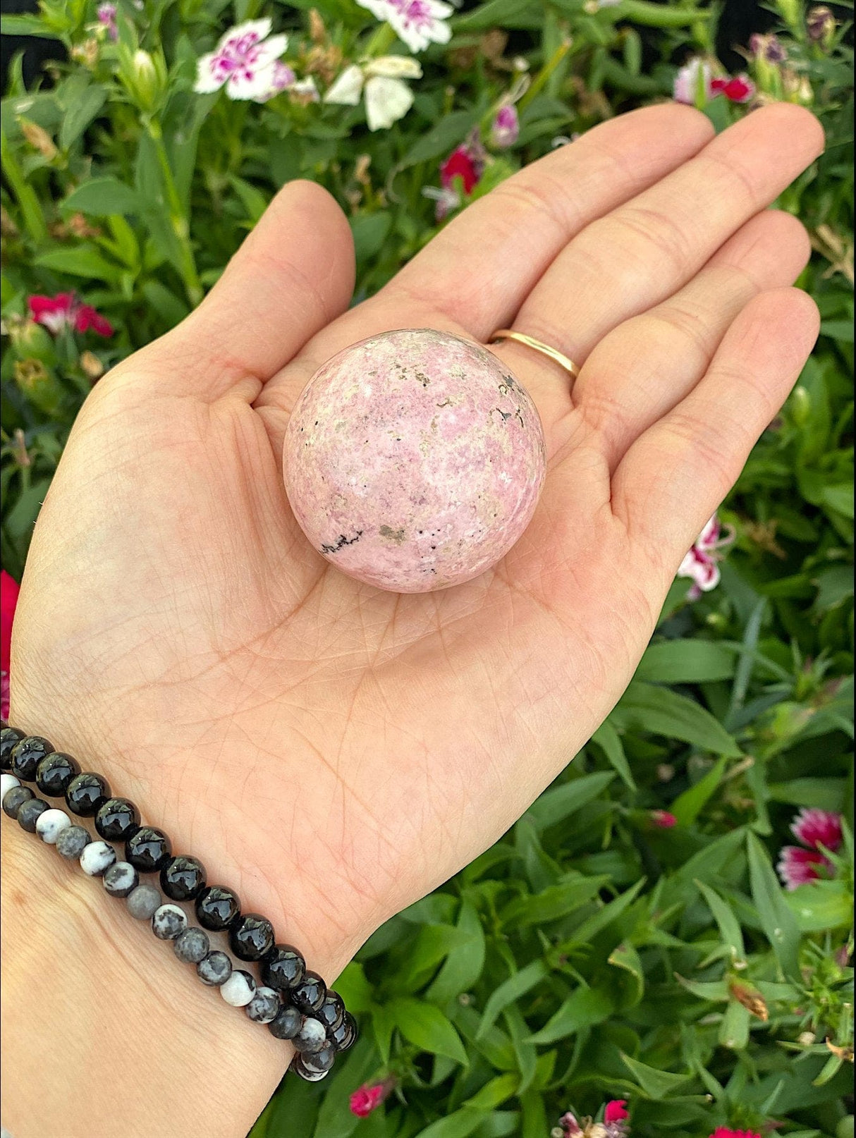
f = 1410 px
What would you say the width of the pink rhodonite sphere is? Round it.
About 4 centimetres, judging by the image.
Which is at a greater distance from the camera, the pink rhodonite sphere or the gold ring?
I'd go with the gold ring.
